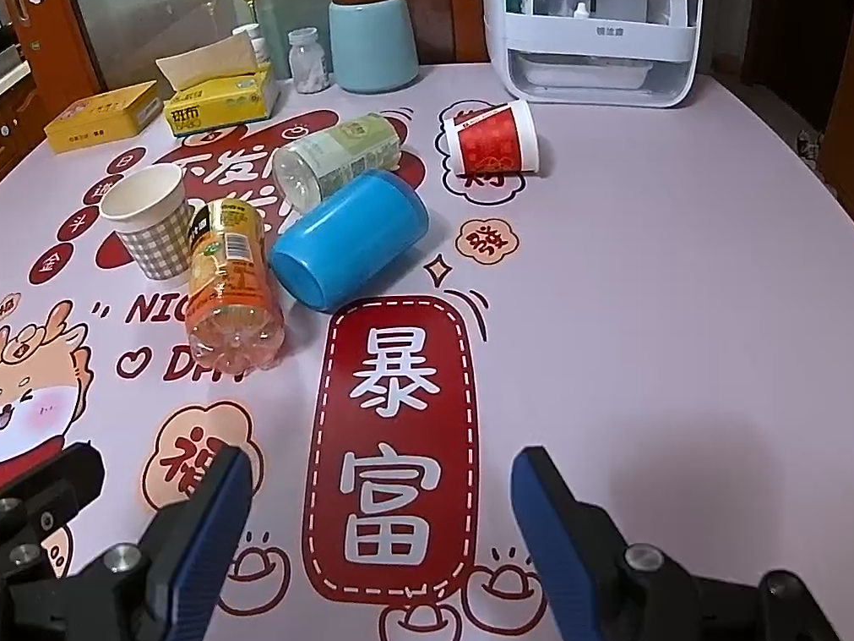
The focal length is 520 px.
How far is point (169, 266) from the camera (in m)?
0.391
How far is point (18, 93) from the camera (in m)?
1.362
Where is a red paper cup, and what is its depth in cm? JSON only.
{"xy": [494, 140], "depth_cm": 42.2}
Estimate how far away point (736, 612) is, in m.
0.062
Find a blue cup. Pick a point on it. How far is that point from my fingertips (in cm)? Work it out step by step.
Where the fingertips would meet: pixel (385, 462), depth ≈ 12.9 cm
Blue cup: pixel (372, 221), depth ≈ 34.9 cm
Ahead = object depth - fingertip depth = 34.9 - 12.9 = 22.0 cm
Right of the fingertips ≈ -0.7 cm
Down from the fingertips ≈ -10.4 cm
Total distance = √(ahead² + right² + down²) = √(22.0² + (-0.7)² + (-10.4)²) = 24.3 cm
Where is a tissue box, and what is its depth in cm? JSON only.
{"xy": [245, 98], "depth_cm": 58.2}
